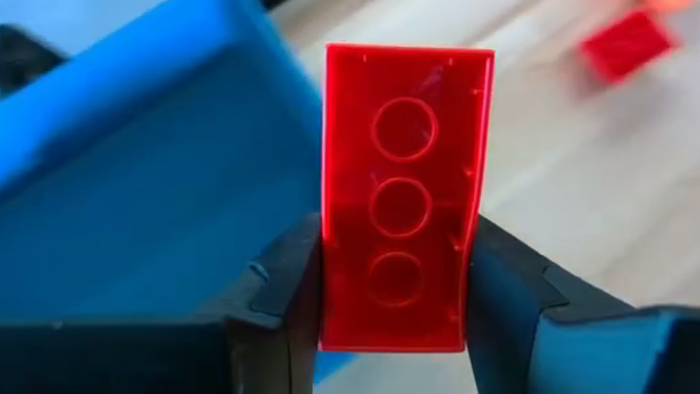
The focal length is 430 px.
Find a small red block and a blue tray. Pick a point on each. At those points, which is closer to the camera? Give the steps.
Small red block: at (406, 94), depth: about 8.5 cm
Blue tray: at (110, 191), depth: about 25.8 cm
Comparison: 8.5 < 25.8
Closer to the camera: small red block
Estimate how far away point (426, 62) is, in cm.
8.4
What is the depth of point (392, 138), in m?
0.086
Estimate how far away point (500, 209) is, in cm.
25.2
